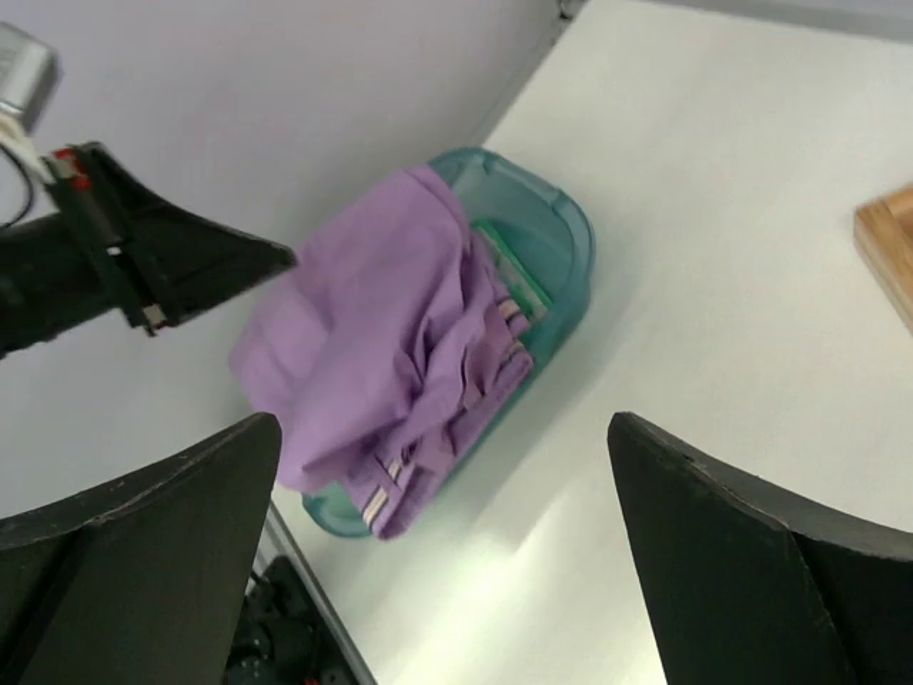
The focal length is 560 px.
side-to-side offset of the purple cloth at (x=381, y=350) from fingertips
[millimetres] 56 millimetres left
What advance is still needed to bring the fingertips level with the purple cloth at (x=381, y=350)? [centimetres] about 20.6 centimetres
